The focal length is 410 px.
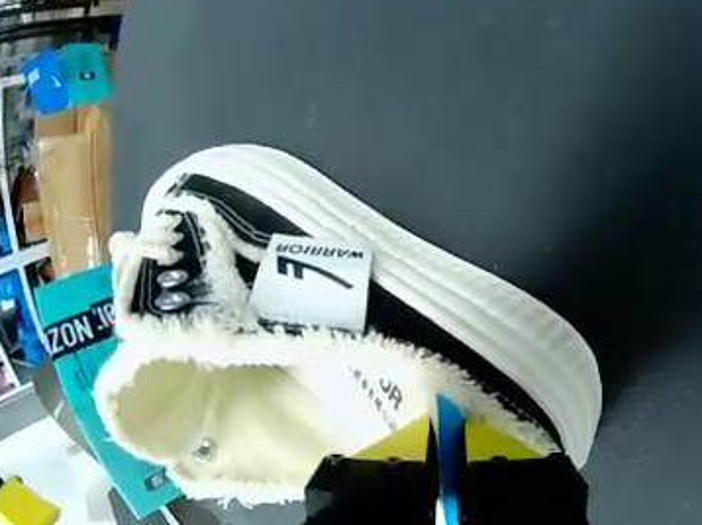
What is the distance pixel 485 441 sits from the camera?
84mm

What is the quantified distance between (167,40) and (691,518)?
1.397ft

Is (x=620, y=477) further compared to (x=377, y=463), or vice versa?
(x=620, y=477)

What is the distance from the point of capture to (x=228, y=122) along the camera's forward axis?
224 mm

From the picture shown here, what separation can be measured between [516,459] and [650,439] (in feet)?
0.258

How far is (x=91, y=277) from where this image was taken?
1.650 ft

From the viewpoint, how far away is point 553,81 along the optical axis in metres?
0.101

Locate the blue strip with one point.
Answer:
(451, 469)

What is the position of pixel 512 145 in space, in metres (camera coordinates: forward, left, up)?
(0.117, -0.049, 0.036)

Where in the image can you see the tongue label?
(312, 283)

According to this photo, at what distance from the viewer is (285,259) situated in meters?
0.131

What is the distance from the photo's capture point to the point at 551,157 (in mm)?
109

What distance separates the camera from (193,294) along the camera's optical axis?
125mm

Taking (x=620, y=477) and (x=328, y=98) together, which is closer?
(x=620, y=477)

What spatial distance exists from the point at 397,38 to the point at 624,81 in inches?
3.20

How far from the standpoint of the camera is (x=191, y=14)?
233 millimetres

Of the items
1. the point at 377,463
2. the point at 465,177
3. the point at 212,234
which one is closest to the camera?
the point at 377,463

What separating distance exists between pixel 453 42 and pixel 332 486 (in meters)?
0.130

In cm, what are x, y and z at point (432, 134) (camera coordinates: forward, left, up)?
(13.6, -2.7, 4.4)
